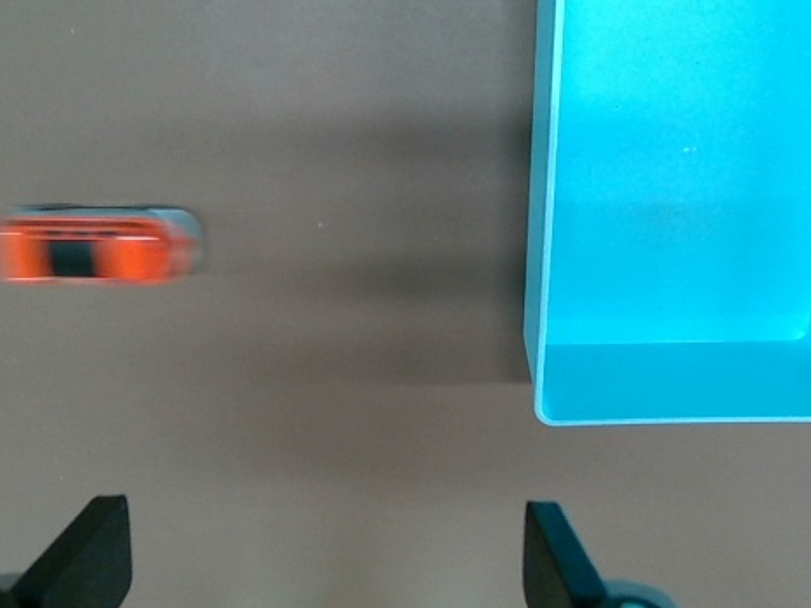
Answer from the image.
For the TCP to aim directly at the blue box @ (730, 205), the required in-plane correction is 11 in right and 3 in up.
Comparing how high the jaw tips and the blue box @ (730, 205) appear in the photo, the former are lower.
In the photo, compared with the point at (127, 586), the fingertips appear higher.
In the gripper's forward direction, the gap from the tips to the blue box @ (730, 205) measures 13 in.
